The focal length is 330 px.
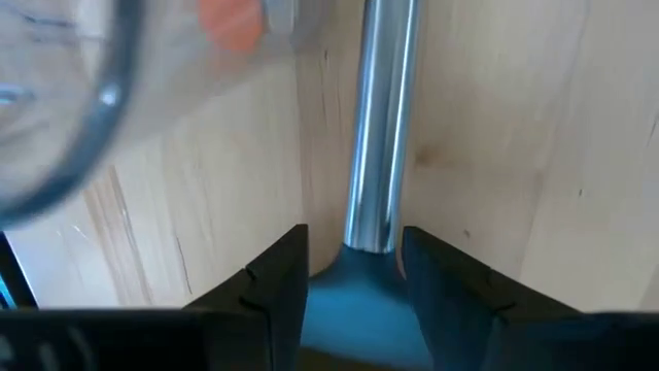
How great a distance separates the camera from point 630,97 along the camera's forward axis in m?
0.11

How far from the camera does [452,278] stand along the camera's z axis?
7.3 cm

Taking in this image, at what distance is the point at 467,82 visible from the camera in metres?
0.12

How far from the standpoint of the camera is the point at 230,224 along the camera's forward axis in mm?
163

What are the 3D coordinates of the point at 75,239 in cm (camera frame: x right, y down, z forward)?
(-14.4, 3.1, 18.9)

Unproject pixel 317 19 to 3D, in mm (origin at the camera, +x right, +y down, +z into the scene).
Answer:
(-4, -59, 119)

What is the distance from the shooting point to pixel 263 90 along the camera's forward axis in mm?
133

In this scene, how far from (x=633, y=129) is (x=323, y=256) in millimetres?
127

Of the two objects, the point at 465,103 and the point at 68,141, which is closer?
the point at 465,103

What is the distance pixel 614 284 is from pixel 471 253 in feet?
0.19

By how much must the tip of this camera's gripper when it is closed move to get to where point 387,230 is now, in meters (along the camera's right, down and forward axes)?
(0.012, -0.001, 0.020)

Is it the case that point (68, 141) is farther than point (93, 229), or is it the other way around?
point (93, 229)

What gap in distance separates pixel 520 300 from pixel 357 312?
0.08 meters

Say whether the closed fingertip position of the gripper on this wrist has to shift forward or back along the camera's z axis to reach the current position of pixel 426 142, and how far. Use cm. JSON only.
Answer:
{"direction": "forward", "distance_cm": 2.0}

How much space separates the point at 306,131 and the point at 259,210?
4.5 centimetres

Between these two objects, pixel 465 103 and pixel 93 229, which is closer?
pixel 465 103

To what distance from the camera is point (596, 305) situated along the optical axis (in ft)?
0.47

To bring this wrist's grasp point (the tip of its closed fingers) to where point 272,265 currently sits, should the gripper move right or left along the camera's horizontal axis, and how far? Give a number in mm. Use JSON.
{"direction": "left", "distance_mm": 23}

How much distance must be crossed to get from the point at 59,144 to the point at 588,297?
0.25m

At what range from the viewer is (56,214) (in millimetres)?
184

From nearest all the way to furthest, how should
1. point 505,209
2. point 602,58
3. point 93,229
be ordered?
1. point 602,58
2. point 505,209
3. point 93,229

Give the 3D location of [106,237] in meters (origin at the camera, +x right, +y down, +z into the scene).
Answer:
(-0.122, 0.029, 0.183)

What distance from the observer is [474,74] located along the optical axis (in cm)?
11.6

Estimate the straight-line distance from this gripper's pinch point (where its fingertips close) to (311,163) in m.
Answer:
0.05

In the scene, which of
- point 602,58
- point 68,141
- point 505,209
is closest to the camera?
point 602,58

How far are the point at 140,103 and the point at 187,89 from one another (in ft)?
0.08

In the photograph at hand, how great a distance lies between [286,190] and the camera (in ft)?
0.49
